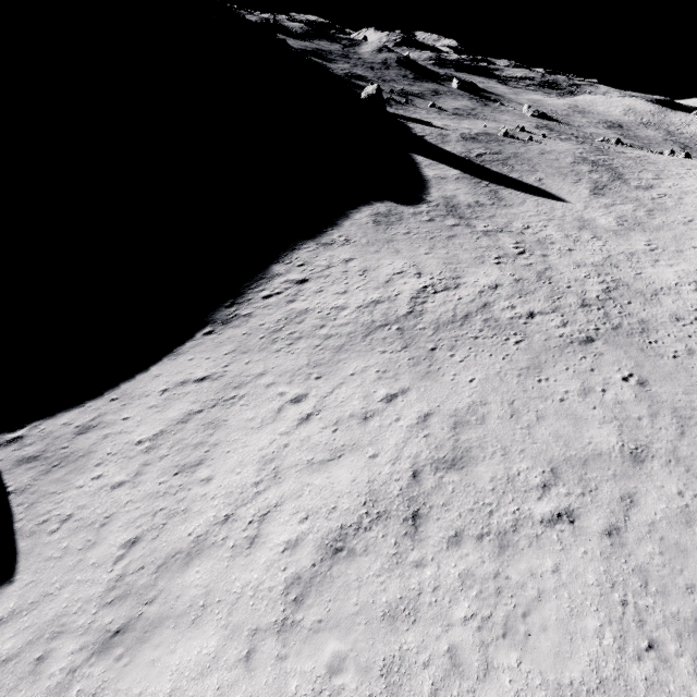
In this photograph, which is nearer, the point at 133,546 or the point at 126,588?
the point at 126,588

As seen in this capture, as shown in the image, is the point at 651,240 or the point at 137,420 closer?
the point at 137,420

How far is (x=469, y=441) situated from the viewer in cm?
1146

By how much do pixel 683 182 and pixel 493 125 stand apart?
4112cm

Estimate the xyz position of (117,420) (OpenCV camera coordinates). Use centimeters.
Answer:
(-795, 249, 1197)

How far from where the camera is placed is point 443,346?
15492mm

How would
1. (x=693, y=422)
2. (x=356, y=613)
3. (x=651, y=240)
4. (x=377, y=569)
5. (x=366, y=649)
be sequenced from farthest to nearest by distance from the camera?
(x=651, y=240), (x=693, y=422), (x=377, y=569), (x=356, y=613), (x=366, y=649)

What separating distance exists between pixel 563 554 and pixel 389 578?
441 centimetres

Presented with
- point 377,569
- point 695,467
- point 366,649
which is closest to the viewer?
point 366,649

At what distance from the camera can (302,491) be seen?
1011 cm

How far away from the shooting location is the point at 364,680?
6852 millimetres

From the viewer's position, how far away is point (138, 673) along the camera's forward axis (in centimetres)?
693

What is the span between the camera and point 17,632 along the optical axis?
24.2ft

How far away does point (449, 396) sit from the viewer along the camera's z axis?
13.1 metres

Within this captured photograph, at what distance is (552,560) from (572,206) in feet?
121

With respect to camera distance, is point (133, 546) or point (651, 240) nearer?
point (133, 546)

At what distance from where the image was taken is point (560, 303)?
18.8 meters

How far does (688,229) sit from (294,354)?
3557 centimetres

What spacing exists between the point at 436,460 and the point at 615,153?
238ft

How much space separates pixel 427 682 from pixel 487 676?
1200 millimetres

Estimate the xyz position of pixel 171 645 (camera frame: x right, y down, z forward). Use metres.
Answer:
(-3.71, 6.23, 7.31)

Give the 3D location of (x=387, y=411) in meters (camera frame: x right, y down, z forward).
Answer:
(1.40, 2.26, 12.59)

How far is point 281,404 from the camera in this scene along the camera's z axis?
506 inches
